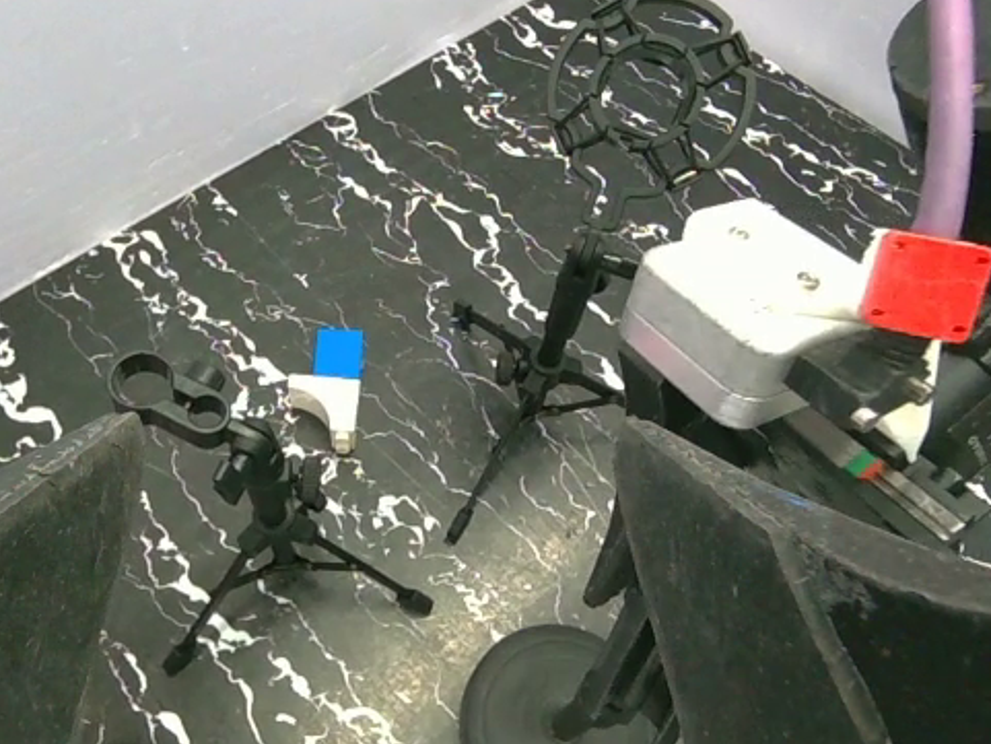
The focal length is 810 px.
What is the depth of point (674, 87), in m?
0.756
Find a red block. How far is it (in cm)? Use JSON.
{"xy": [928, 281], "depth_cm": 15.8}
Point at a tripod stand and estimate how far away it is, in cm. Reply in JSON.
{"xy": [283, 487], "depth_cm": 37.9}
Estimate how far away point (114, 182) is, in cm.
62.3
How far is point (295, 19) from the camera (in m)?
0.637
